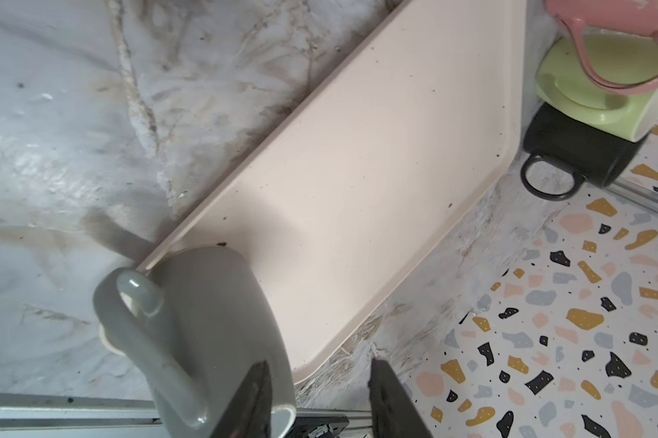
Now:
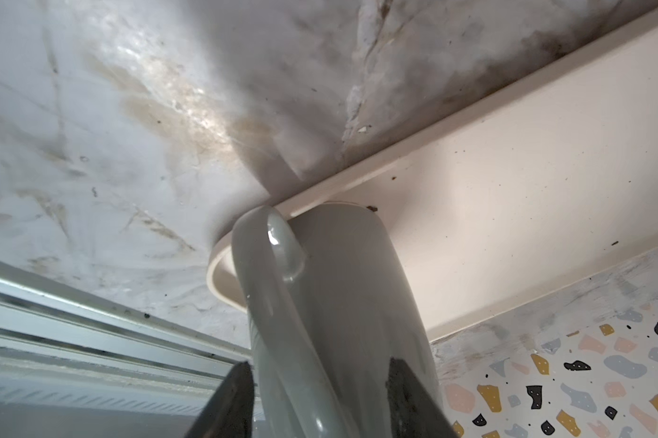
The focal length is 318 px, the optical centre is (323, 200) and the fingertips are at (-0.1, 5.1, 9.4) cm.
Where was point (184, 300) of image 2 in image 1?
[98, 371]
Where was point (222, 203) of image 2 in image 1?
[96, 278]
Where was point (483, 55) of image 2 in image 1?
[239, 128]
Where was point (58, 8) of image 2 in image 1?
out of view
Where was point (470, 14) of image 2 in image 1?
[213, 112]
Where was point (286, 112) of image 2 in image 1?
[116, 202]
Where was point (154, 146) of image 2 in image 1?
[23, 254]
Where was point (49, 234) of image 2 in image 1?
out of view
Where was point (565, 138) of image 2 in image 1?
[338, 153]
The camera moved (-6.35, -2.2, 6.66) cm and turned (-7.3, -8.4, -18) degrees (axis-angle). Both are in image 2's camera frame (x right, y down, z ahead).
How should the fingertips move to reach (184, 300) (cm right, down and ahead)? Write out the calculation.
Match in image 1: (98, 371)
Lens distortion: small, but non-square pixels can throw off triangulation
Estimated depth ~ 18.8 cm
Right of the camera ~ -8.2 cm
Down from the camera ~ 5.5 cm
From the fingertips = (right, down, depth) - fingertips = (-8.2, 5.5, 18.8) - (-0.1, 5.1, 9.4) = (-8.1, 0.4, 9.4) cm
Between the fingers? no
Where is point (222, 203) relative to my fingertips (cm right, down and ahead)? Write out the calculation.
Match in image 1: (96, 278)
Lens distortion: small
With the camera's turn undone = (96, 278) rotated by (7.3, 8.4, 18) degrees = (156, 172)
Shift in x = 156 - 222 = -66 px
Pixels from centre = 156 - 323 = -167 px
Depth = (focal length * move right - pixels from centre * move ahead) / shift = (318 * (-6.35) - (-167) * 6.66) / (-66) = (-2019.3 - (-1112.22)) / (-66) = -907.08 / (-66) = 13.7 cm
Right of the camera = (x - centre x) * depth / focal length = (222 - 323) * 13.7 / 318 = -4.4 cm
Down from the camera = (y - centre y) * depth / focal length = (203 - 200) * 13.7 / 318 = 0.1 cm
From the fingertips = (right, down, depth) - fingertips = (-4.4, 0.1, 13.7) - (-0.1, 5.1, 9.4) = (-4.3, -5.0, 4.3) cm
Between the fingers? no
